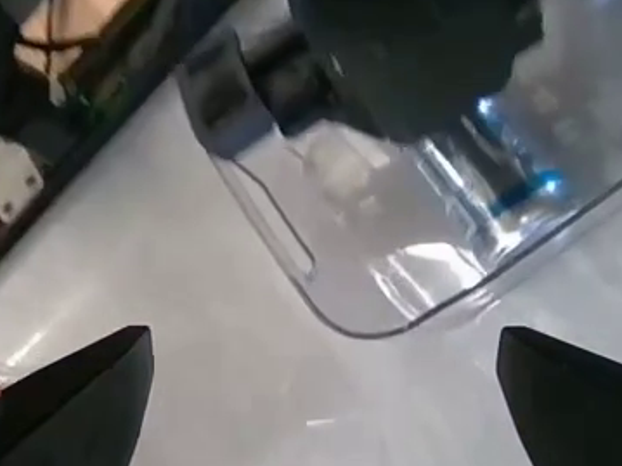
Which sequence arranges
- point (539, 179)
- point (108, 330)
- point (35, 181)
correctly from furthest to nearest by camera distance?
point (35, 181) → point (108, 330) → point (539, 179)

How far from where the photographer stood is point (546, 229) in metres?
0.296

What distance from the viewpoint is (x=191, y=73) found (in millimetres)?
234

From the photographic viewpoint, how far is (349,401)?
0.315 metres

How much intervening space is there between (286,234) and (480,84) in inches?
7.73

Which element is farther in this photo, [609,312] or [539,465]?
[609,312]

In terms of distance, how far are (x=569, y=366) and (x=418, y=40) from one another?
115 millimetres

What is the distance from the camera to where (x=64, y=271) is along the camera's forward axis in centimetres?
42.7

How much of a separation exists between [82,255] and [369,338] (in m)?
0.238

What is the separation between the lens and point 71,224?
435 mm

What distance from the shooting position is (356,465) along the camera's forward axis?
304mm

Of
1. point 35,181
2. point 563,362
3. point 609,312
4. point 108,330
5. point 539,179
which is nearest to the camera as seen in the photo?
point 563,362

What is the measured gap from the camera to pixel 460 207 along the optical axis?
31.7 centimetres

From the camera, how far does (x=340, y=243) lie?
13.39 inches

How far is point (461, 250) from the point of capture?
311 mm

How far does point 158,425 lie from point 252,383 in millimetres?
75

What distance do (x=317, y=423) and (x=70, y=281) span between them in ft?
0.747

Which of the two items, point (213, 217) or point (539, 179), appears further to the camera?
point (213, 217)

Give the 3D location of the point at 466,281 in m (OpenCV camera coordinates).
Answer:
(0.083, 0.026, 0.305)

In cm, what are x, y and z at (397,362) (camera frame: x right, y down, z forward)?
(4.7, 7.2, 30.9)

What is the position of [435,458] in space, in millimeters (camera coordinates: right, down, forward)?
(64, 117, 289)

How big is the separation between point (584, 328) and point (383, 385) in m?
0.106

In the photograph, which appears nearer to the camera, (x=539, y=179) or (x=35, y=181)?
(x=539, y=179)
